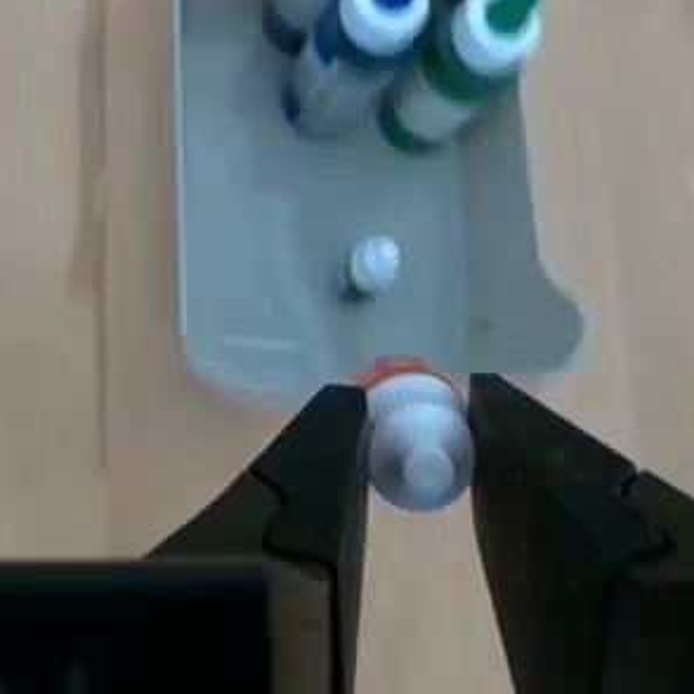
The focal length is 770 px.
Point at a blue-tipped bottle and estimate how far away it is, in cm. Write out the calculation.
Pixel: (371, 22)
Edge pixels: (324, 14), (403, 62)
Size in the image = √((403 - 324)² + (62 - 14)²) = 92 px
True size ≈ 3.2 cm
Depth = focal length · true size / size in the image = 770 · 3.2 / 92 = 26.8 cm
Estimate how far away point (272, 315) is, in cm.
31.8
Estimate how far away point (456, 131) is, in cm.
31.9
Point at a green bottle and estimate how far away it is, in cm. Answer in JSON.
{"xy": [475, 48], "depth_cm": 26.0}
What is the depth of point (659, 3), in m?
0.41
